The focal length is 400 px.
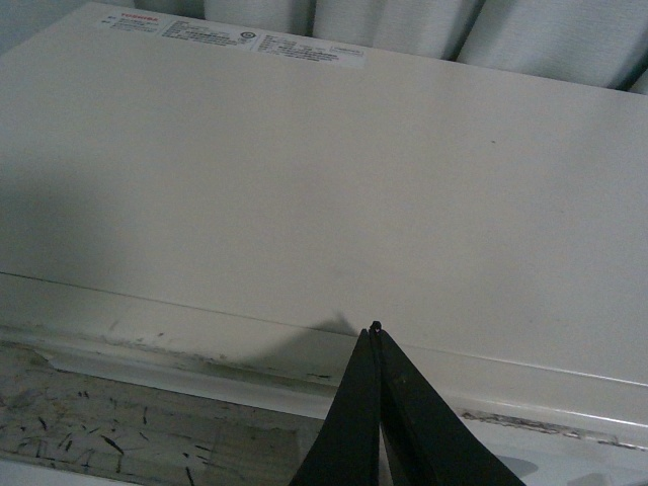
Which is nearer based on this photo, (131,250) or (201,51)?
(131,250)

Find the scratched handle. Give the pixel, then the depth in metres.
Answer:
(123, 415), 0.110 metres

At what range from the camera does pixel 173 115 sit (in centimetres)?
17.3

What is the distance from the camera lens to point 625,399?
10.8cm

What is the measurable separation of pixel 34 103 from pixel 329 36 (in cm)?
15.5

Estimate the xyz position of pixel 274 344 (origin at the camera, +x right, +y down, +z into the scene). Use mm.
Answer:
(-13, 26, 108)

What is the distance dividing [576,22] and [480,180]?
0.410ft

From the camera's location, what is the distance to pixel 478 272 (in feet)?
0.430

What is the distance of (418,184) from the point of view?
15.9cm

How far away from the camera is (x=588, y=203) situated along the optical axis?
164mm

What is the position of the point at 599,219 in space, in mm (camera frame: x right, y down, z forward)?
(108, -11, 157)

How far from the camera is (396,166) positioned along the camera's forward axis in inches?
6.50

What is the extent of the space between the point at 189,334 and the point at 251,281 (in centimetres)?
2.3

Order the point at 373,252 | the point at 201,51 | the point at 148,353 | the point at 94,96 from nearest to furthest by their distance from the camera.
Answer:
the point at 148,353 < the point at 373,252 < the point at 94,96 < the point at 201,51

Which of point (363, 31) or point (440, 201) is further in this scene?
point (363, 31)

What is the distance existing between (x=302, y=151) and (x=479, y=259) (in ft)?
0.265

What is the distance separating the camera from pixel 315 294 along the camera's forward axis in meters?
0.119

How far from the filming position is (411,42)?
0.755 ft
